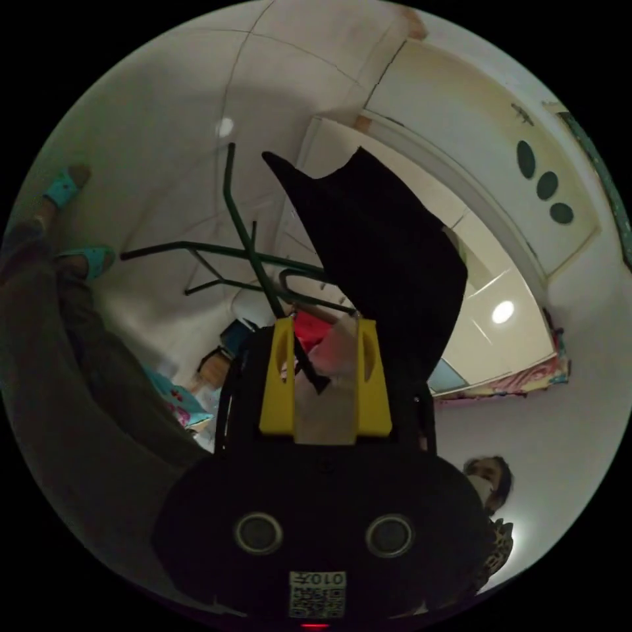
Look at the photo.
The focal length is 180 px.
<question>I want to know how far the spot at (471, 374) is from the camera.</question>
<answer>Approximately 66.1 inches.</answer>
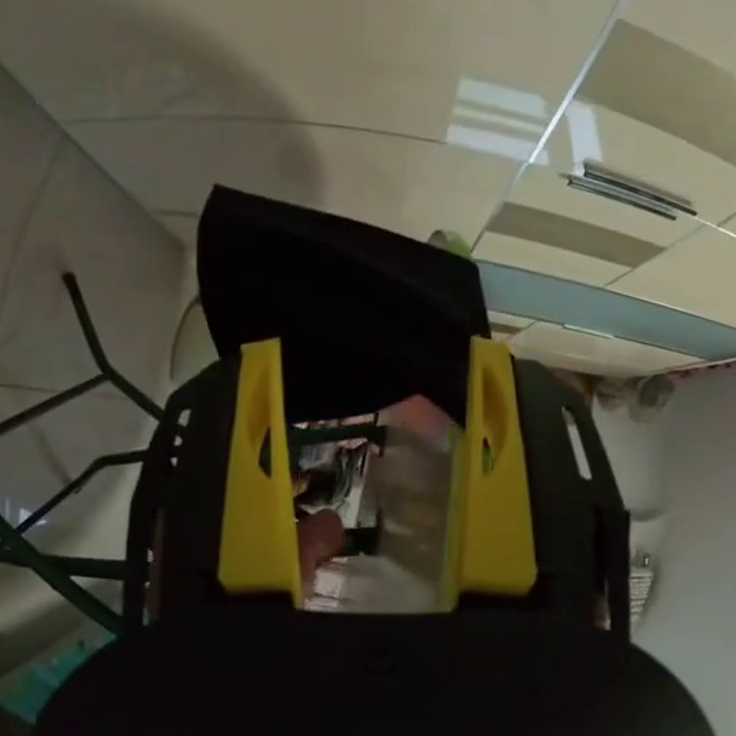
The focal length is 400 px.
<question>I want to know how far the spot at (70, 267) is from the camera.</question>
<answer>Approximately 40.7 inches.</answer>
